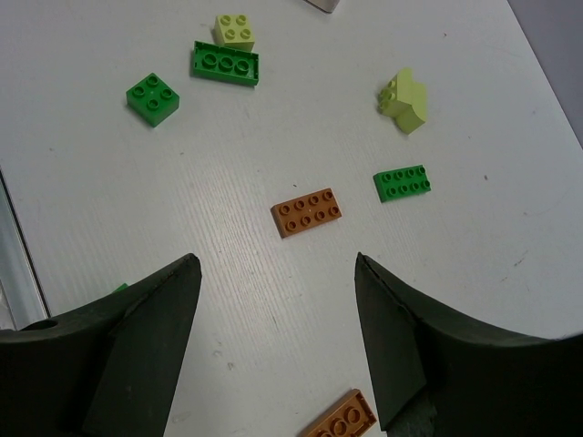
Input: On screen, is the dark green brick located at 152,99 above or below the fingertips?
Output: The dark green brick located at 152,99 appears above the fingertips in the image.
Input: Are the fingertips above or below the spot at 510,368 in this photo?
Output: The fingertips appear above the spot at 510,368 in the photo.
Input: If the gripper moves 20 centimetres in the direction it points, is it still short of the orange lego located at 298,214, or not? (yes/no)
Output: No.
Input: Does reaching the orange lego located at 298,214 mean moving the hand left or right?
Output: right
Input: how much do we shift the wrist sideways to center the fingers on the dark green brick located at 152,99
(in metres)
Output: Should be 0.114 metres left.
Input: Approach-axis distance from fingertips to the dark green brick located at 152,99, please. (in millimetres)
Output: Roughly 192 millimetres.
